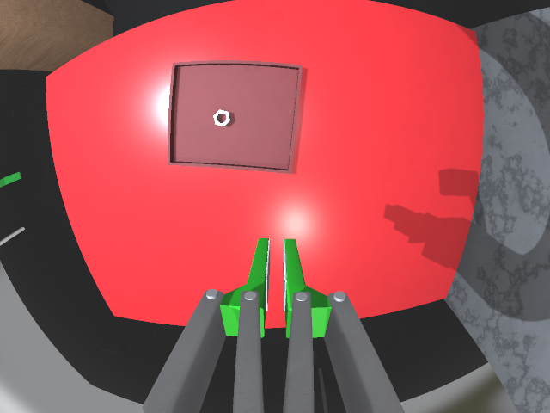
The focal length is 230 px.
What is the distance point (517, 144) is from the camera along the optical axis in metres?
0.261

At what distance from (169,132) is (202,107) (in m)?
0.073

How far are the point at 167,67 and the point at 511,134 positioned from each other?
688 mm

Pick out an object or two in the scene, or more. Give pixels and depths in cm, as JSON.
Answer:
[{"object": "nut", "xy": [217, 118], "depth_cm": 35.8}, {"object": "tray", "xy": [249, 107], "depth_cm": 35.9}]

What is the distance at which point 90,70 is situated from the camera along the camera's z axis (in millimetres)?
317

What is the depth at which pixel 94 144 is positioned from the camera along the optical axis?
0.375 m

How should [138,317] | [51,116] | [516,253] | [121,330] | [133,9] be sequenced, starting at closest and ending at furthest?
1. [516,253]
2. [51,116]
3. [138,317]
4. [133,9]
5. [121,330]

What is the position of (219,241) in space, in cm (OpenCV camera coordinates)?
(-11.2, 7.0, 45.1)

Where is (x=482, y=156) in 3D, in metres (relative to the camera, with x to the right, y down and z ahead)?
(0.488, -0.118, 0.375)

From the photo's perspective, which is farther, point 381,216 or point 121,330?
point 121,330

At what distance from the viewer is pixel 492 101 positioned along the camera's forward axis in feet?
0.992

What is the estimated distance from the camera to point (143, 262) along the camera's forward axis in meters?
0.476

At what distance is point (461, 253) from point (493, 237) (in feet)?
0.422

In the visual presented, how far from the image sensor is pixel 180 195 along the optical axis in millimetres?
417

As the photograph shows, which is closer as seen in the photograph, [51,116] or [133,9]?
[51,116]

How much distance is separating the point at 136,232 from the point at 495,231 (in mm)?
817

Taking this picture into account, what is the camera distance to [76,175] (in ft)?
1.306

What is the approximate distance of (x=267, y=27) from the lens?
310mm
